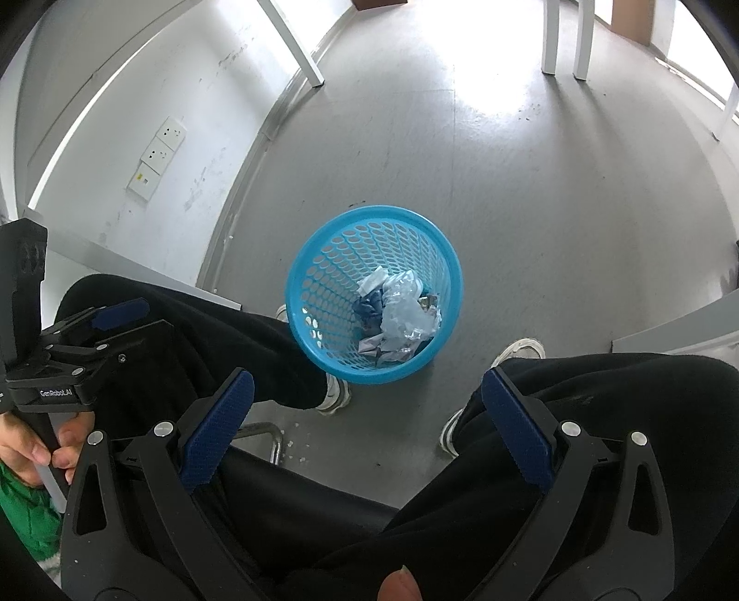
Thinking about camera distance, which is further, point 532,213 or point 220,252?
point 220,252

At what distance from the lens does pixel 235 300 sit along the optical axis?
31.34 inches

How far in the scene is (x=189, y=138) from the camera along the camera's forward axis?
0.65m

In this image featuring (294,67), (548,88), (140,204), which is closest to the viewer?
(140,204)

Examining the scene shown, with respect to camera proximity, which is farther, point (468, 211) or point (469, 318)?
point (468, 211)

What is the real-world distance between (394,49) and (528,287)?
50.44 inches

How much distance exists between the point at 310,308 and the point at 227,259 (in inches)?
21.53

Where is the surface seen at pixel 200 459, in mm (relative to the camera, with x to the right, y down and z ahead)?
(-50, 50, 64)

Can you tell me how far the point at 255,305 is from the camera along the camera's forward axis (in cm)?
76.9

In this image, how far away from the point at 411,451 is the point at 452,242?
1.597 ft

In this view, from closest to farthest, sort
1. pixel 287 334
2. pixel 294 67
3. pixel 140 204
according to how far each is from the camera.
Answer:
pixel 287 334
pixel 140 204
pixel 294 67

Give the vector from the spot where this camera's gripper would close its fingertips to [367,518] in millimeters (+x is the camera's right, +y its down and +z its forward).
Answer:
(-1, 150, 52)

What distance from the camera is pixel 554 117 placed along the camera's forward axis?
65.4cm

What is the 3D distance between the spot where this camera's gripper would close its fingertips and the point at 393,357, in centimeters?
39.6

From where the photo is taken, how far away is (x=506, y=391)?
8.8 centimetres

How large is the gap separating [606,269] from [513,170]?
1.179 ft

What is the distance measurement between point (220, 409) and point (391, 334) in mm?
410

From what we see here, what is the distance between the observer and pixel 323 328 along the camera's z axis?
1.620ft

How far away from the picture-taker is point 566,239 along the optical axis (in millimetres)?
558

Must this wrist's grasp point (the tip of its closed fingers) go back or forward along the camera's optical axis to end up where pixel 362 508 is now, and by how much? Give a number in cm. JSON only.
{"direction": "forward", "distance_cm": 6.6}

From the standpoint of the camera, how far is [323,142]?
893 millimetres

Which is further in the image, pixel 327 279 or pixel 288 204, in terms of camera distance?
pixel 288 204

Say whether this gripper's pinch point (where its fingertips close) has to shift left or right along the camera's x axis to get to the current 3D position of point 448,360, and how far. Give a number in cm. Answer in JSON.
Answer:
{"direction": "right", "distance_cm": 17.2}

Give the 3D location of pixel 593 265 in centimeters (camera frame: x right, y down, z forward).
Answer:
(54.4, -6.6, 51.8)

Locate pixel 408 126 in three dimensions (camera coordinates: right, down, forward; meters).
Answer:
(0.134, -0.541, 0.803)

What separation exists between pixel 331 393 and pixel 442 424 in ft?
0.80

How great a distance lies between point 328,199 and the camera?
0.80 metres
